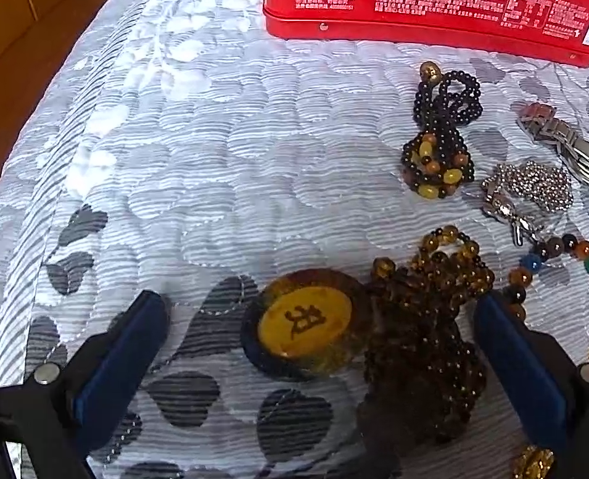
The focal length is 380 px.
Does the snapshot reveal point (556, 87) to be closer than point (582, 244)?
No

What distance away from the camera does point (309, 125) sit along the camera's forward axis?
0.160m

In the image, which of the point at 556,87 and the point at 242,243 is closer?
the point at 242,243

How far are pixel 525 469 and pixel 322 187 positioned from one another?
0.123 m

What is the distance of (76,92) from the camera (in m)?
0.174

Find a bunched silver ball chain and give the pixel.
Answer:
(529, 185)

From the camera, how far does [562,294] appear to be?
0.117 m

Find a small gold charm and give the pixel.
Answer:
(526, 475)

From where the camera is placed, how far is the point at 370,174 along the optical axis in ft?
0.477

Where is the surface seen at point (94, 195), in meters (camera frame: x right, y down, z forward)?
(-0.082, -0.015, 0.139)

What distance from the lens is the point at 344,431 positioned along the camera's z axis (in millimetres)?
98

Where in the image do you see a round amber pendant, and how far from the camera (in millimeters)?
(307,324), 109 millimeters

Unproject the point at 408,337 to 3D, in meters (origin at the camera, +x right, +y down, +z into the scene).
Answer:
(0.033, 0.029, 0.105)

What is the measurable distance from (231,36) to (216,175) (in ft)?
0.354

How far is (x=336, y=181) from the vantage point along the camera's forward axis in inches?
5.65

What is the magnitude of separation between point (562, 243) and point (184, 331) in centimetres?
14.2

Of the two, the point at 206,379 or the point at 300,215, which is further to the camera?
the point at 300,215

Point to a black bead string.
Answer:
[443,133]

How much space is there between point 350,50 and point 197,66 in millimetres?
85

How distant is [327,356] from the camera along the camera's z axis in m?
0.104

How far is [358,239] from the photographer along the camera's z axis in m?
0.131
